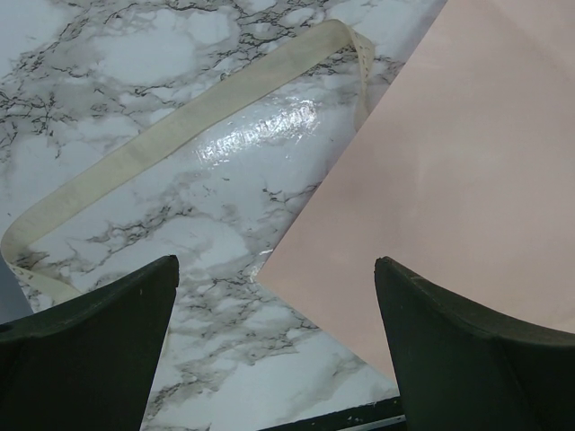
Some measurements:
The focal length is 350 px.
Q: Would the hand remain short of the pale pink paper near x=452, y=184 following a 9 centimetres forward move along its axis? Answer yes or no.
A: Yes.
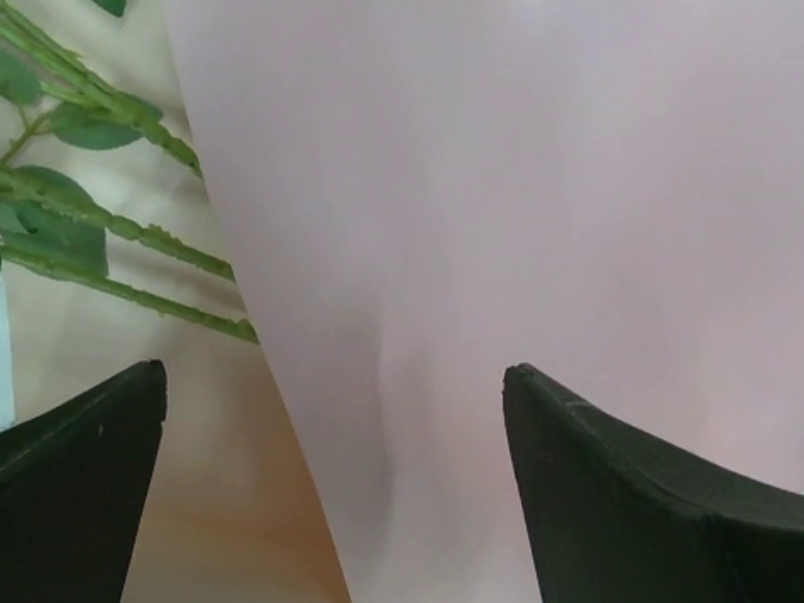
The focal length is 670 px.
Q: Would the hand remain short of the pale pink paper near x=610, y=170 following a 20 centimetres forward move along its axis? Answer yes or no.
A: No.
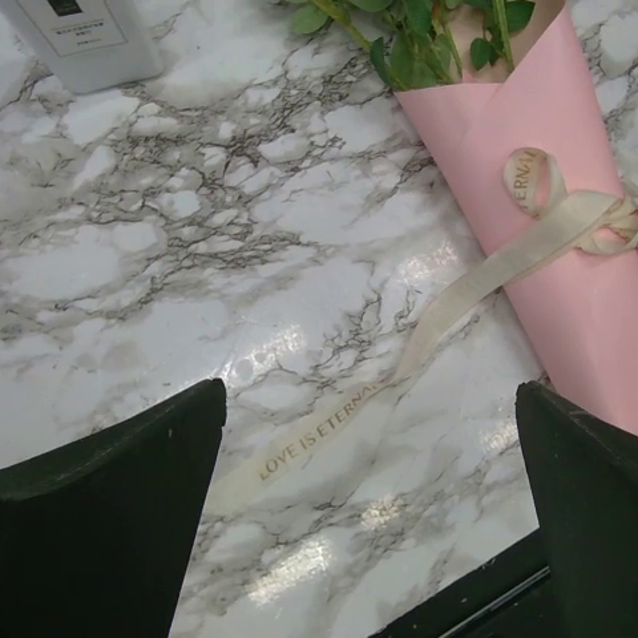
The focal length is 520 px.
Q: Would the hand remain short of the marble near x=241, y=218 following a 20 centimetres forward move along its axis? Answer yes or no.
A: Yes.
